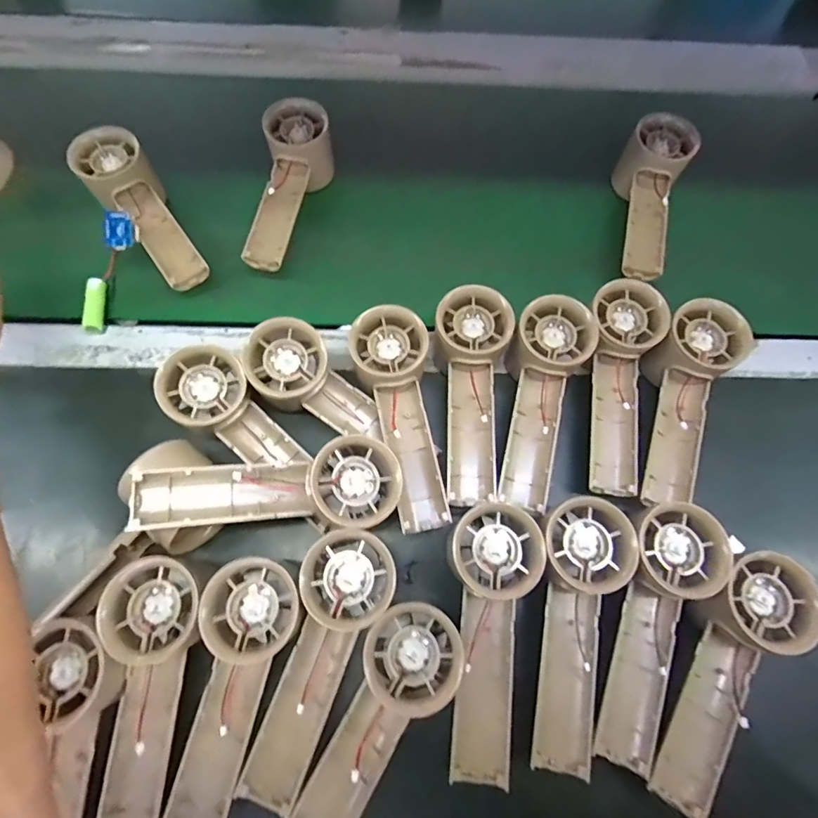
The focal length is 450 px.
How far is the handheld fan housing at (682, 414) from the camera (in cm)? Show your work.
Edge pixels: (723, 301), (643, 504)
True size ≈ 16.1 cm
Size in pixels = √((723 − 643)² + (504 − 301)²) = 218 px
Distance = focal length × true size ÷ size in pixels = 450 × 16.1 ÷ 218 = 33.2 cm
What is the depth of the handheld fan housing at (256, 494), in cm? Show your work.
Edge pixels: (131, 485), (403, 483)
True size ≈ 17.2 cm
Size in pixels = √((403 − 131)² + (485 − 483)²) = 272 px
Distance = focal length × true size ÷ size in pixels = 450 × 17.2 ÷ 272 = 28.5 cm
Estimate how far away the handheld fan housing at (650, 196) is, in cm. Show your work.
Edge pixels: (671, 113), (623, 276)
True size ≈ 15.2 cm
Size in pixels = √((671 − 623)² + (276 − 113)²) = 170 px
Distance = focal length × true size ÷ size in pixels = 450 × 15.2 ÷ 170 = 40.2 cm
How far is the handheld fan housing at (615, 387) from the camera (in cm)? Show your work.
Edge pixels: (630, 278), (626, 497)
True size ≈ 16.5 cm
Size in pixels = √((630 − 626)² + (497 − 278)²) = 219 px
Distance = focal length × true size ÷ size in pixels = 450 × 16.5 ÷ 219 = 33.9 cm
